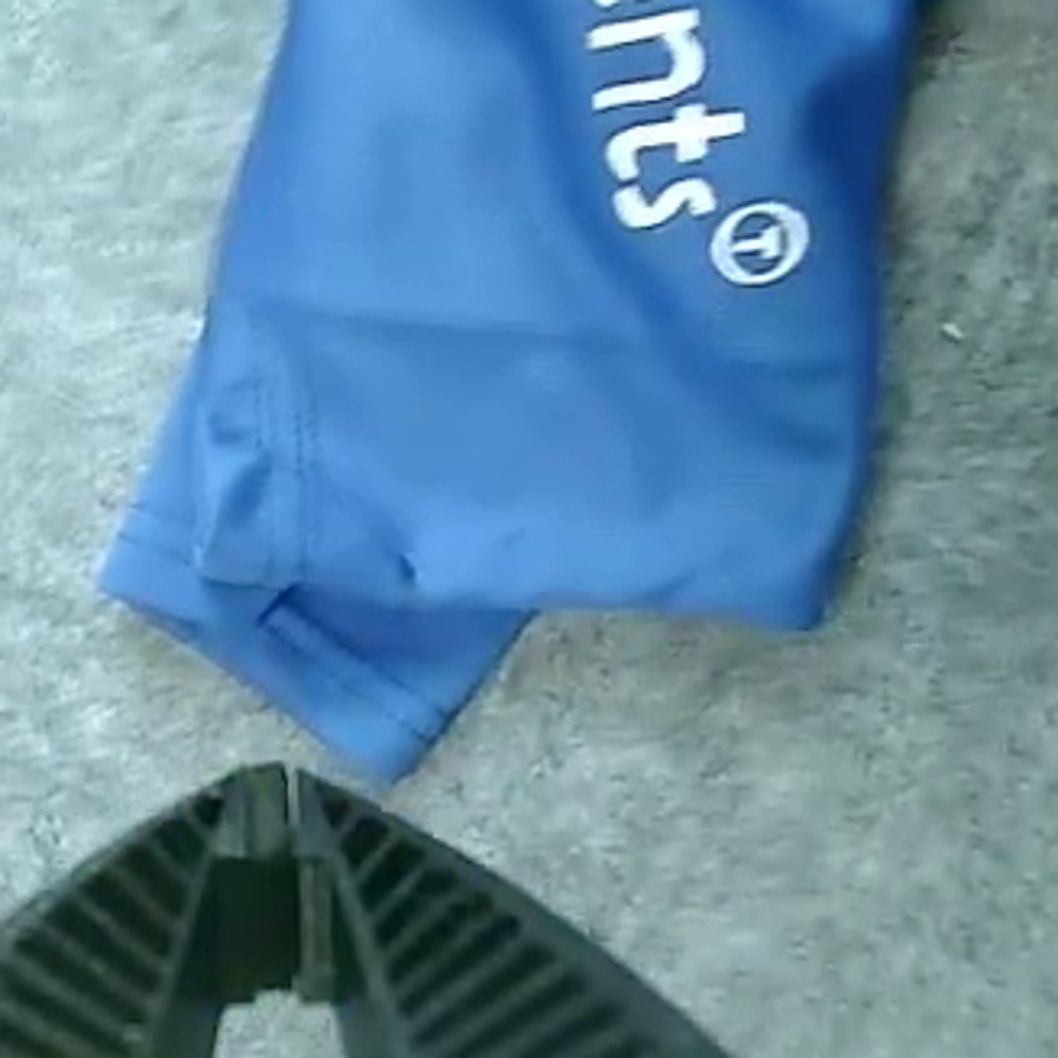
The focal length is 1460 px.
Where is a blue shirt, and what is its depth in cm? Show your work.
Pixel: (593, 328)
Opposite edges: (281, 45), (881, 320)
Size in pixels = sqrt((881 - 281)^2 + (320 - 45)^2) = 660 px
True size ≈ 10.5 cm
Distance = focal length * true size / size in pixels = 1460 * 10.5 / 660 = 23.2 cm
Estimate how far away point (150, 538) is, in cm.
25.9
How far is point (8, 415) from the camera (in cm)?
27.9
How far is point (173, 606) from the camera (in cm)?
25.9
